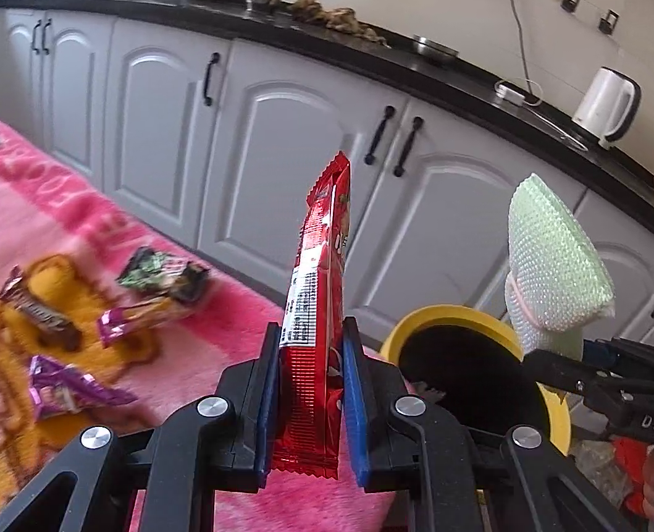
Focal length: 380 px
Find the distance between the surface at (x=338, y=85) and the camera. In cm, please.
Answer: 68.4 centimeters
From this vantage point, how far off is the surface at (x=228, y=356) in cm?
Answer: 28.6 centimeters
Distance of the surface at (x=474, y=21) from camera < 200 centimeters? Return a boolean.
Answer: True
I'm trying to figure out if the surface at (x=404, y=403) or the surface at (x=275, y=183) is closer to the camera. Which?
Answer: The surface at (x=404, y=403)
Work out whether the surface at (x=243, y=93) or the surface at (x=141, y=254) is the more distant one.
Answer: The surface at (x=243, y=93)
